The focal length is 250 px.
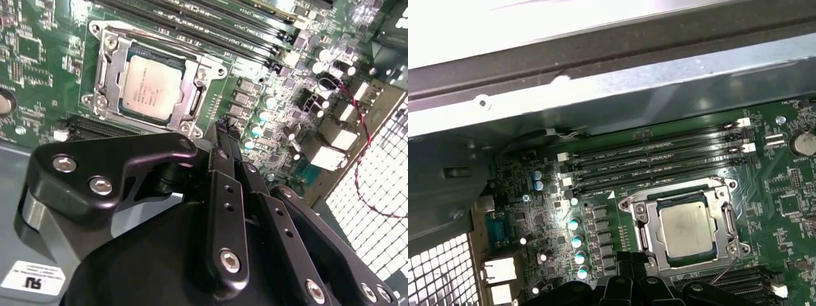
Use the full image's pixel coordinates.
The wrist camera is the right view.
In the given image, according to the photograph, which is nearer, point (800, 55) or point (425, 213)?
point (800, 55)

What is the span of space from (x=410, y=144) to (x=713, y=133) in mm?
205

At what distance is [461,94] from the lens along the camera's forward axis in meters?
0.071

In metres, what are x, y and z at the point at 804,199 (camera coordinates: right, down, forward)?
(0.165, 0.037, 0.213)

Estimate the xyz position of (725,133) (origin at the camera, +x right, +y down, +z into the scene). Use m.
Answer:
(0.096, -0.020, 0.213)

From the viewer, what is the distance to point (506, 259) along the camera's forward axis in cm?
18.9

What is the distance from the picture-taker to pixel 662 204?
21.2 cm

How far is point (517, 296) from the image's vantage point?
7.97 inches

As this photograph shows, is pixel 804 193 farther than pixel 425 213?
Yes

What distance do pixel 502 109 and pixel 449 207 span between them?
0.341 ft

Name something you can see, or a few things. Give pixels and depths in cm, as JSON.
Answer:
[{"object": "thin lever rod", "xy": [723, 272], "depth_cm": 21.1}, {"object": "case wall", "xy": [600, 76], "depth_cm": 7.0}, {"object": "cpu cover", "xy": [728, 220], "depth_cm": 20.8}]

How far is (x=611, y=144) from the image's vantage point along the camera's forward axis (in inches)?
8.58

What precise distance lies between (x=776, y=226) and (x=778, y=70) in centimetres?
14.8

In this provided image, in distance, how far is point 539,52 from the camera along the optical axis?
0.227ft

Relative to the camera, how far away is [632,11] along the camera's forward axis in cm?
6.8

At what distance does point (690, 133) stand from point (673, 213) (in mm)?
69

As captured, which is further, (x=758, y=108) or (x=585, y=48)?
(x=758, y=108)

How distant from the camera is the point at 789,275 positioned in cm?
21.2
